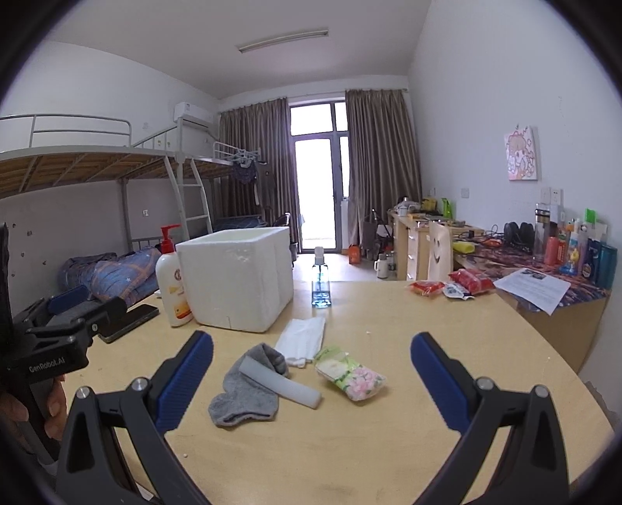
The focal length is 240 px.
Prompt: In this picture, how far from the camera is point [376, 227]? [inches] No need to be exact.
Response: approx. 122 in

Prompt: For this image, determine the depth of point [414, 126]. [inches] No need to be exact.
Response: approx. 118 in

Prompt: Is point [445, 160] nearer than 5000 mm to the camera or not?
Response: yes

